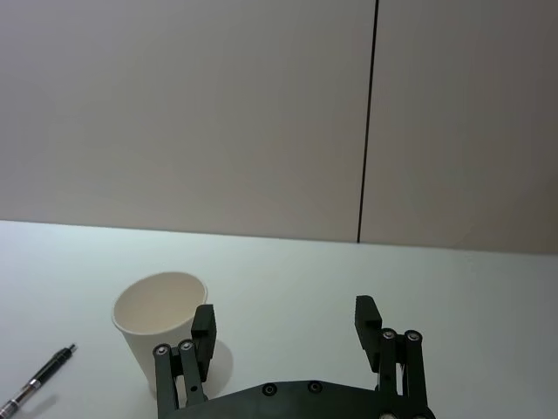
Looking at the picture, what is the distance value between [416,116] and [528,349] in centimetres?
32.5

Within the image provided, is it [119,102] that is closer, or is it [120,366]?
[120,366]

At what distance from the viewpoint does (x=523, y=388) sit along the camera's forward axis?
1.198 feet

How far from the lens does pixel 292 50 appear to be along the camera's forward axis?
473 millimetres

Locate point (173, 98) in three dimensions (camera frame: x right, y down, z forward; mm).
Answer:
(-164, -175, 538)

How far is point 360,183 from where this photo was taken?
551 mm

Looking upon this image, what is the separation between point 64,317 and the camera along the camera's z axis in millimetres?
482

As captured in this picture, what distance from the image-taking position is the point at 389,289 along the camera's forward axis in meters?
0.50

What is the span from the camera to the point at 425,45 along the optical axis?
0.44 m

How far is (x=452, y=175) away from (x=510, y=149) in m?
0.08

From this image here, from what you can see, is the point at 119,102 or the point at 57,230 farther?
the point at 57,230

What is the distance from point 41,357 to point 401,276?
0.50 m

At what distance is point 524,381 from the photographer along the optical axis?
37.1cm

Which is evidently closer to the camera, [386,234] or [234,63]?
[234,63]

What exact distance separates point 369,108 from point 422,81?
0.252ft

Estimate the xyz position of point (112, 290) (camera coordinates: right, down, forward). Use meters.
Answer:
(-0.254, 0.124, 0.526)

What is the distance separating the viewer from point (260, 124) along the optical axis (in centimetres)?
53.3
